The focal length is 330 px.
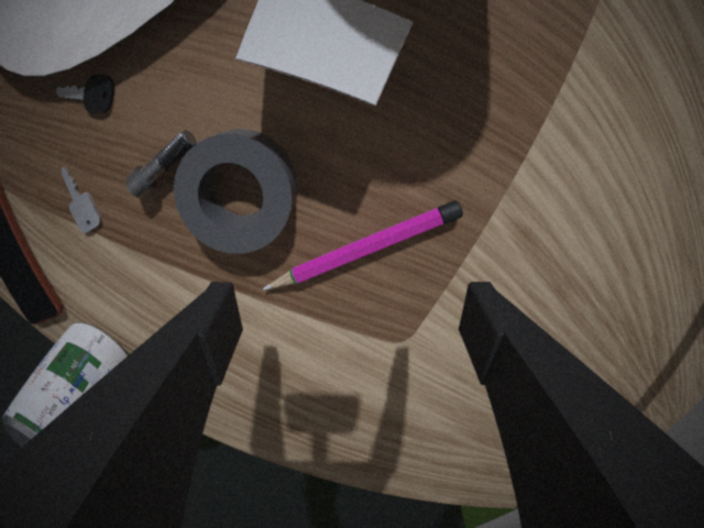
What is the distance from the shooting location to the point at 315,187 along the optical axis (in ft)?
0.513

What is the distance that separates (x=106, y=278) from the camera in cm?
18.0

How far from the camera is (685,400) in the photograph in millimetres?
339

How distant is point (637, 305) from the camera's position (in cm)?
20.5

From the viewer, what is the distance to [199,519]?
0.373m

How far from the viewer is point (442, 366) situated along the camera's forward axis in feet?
0.730

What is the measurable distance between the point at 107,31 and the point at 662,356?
556 millimetres

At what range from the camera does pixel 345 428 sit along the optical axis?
0.259 m

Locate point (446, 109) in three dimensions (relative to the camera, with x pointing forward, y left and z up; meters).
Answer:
(0.138, -0.044, 0.073)

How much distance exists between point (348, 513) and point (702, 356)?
0.720m

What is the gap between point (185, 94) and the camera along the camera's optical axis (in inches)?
5.10

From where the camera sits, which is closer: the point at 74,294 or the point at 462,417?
the point at 74,294

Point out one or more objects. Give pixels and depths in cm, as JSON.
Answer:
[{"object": "can", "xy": [62, 378], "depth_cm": 14.9}, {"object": "bolt", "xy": [158, 164], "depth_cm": 13.4}, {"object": "phone", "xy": [24, 271], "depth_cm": 16.5}, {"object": "key", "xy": [81, 205], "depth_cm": 15.0}, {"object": "block", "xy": [327, 43], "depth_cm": 8.8}, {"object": "pencil", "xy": [371, 244], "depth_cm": 16.3}]

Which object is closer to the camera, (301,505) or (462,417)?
(462,417)

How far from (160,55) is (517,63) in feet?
0.578

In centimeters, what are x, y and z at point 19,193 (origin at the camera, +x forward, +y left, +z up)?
(14.3, 24.0, 5.1)

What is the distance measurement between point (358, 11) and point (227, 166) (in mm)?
98
